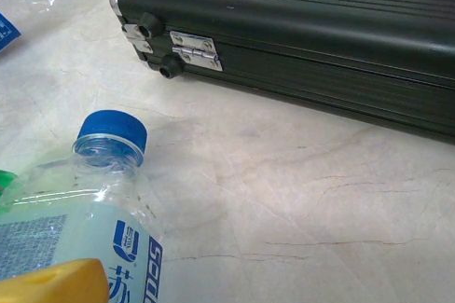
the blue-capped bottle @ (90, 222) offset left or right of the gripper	6.9 cm left
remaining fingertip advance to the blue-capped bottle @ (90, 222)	3.5 cm
